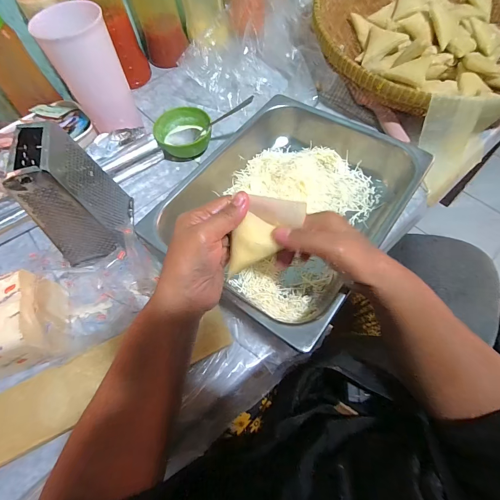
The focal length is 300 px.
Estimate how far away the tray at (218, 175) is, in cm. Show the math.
Endpoints: (365, 124), (239, 309)
True size: about 31.2 cm
Size in the image = sqrt((365 - 239)^2 + (309 - 124)^2) = 224 px
Distance from the camera = focal length * true size / size in the image = 300 * 31.2 / 224 = 41.8 cm
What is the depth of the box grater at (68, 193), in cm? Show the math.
Endpoints: (14, 136), (125, 247)
True size: about 19.6 cm
Size in the image = sqrt((125 - 14)^2 + (247 - 136)^2) = 157 px
Distance from the camera = focal length * true size / size in the image = 300 * 19.6 / 157 = 37.5 cm
